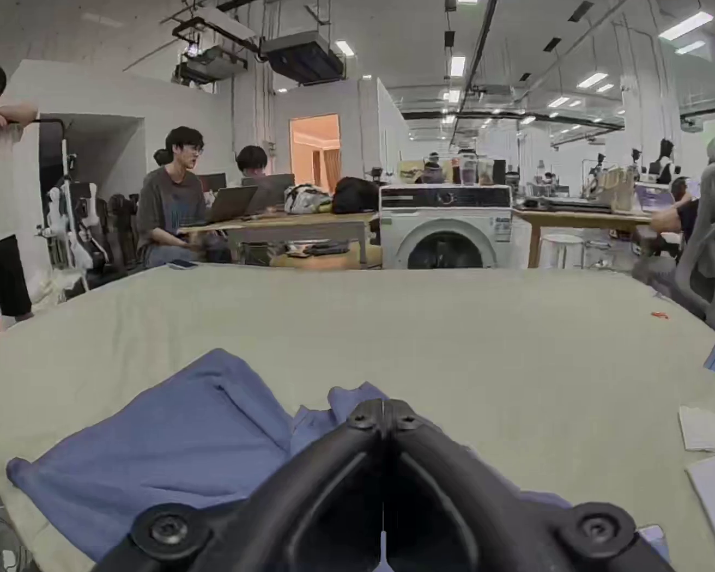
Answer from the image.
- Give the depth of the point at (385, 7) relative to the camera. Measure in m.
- 5.01 m.
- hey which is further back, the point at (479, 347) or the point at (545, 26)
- The point at (545, 26).
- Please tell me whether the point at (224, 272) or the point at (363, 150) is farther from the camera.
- The point at (363, 150).
